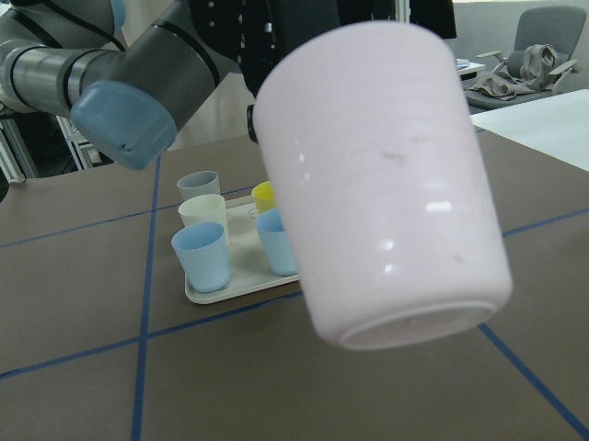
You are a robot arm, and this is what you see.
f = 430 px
How much distance separates the camera from the surface at (289,163)? 0.149 metres
How much distance separates the camera from the surface at (507,423)? 0.389 metres
How much distance separates the camera from the surface at (315,141)? 0.142 metres
How much distance separates the camera from the surface at (306,109)? 0.144 metres
How much distance separates the camera from the surface at (13,260)? 0.808 metres
How much distance separates the camera from the surface at (439,170)? 0.136 metres
